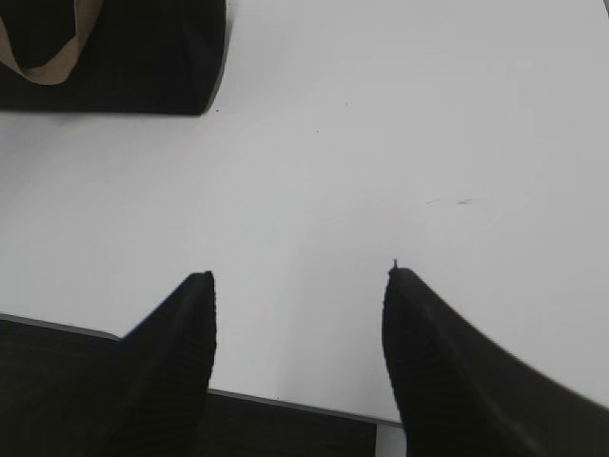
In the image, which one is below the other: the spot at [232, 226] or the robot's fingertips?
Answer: The robot's fingertips
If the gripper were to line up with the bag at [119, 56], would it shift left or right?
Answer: Left
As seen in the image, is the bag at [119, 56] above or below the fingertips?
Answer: Above
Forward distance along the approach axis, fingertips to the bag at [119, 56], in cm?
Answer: About 30.4 centimeters
